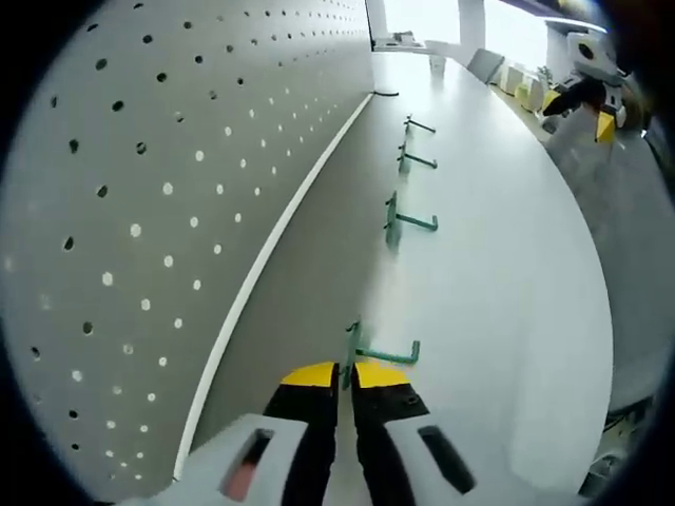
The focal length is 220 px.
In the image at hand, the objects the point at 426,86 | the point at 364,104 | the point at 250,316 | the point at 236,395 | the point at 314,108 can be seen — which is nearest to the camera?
the point at 236,395

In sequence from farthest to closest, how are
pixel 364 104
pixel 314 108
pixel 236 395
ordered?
pixel 364 104
pixel 314 108
pixel 236 395

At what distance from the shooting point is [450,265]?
15.0 cm

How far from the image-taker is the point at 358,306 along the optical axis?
0.472 ft

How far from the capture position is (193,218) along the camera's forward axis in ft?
0.327

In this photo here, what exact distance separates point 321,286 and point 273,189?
0.085 meters

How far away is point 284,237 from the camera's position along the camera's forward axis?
0.184m

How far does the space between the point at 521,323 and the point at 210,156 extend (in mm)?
227

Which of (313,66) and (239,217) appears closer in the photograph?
(239,217)

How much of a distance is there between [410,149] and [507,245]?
0.527ft

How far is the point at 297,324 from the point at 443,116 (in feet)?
1.264

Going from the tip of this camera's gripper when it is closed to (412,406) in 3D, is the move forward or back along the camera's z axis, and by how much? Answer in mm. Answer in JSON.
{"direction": "back", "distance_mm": 64}

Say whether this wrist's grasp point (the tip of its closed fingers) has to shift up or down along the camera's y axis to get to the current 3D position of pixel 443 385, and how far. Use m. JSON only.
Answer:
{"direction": "down", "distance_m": 0.026}

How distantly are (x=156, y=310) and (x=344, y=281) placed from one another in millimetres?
121

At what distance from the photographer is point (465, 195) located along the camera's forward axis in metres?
0.187

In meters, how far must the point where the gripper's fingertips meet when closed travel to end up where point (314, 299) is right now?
0.037

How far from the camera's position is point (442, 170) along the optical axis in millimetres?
212

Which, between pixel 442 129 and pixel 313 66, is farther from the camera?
pixel 442 129

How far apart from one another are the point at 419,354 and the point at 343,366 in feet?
0.153

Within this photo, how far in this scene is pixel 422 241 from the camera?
165mm

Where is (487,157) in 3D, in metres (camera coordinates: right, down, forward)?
(0.190, -0.130, 0.222)

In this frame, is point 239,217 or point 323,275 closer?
point 239,217

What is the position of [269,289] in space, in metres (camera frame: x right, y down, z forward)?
(-0.053, 0.023, 0.159)

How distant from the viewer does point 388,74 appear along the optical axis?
0.534 m

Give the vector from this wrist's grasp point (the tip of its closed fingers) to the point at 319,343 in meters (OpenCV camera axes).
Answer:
(-0.011, 0.003, 0.009)

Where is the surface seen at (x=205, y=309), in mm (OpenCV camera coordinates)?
(-85, 32, 118)

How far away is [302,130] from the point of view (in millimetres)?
183
